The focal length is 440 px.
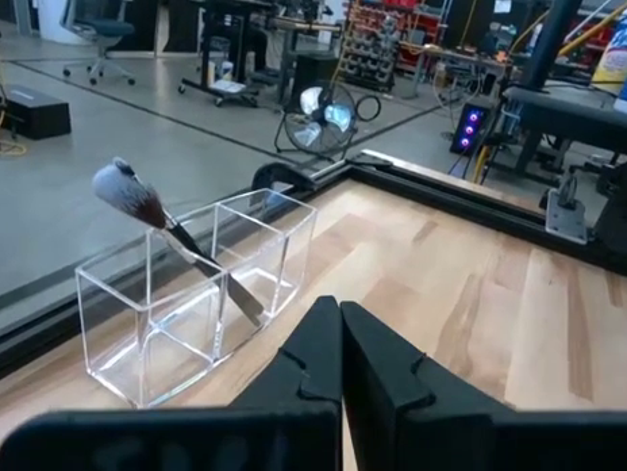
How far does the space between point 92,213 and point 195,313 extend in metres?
1.975

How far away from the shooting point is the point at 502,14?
472.0 cm

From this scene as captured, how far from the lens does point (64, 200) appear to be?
2.105 m

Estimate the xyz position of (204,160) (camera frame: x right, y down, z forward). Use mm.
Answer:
(-707, -485, 2833)

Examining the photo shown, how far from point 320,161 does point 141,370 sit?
2976mm

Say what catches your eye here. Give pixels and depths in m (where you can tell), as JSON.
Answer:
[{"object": "clear box", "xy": [192, 295]}, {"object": "floor fan", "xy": [322, 119], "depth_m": 3.108}]

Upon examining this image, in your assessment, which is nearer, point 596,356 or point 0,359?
point 0,359

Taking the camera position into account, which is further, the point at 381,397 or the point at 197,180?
the point at 197,180

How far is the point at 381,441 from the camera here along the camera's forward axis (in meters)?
0.069

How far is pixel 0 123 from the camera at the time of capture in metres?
2.602

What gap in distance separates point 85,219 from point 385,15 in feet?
12.853

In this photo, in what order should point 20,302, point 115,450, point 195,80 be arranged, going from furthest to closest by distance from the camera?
point 195,80
point 20,302
point 115,450

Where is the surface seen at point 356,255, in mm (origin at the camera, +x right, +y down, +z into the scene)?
(44, 21, 462)

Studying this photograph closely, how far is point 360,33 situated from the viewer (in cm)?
471.5

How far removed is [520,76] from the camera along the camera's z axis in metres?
0.882

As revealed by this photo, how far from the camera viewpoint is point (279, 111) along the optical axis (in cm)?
407.9

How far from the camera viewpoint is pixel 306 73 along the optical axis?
11.895ft

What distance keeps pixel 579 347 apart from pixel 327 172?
1.198ft
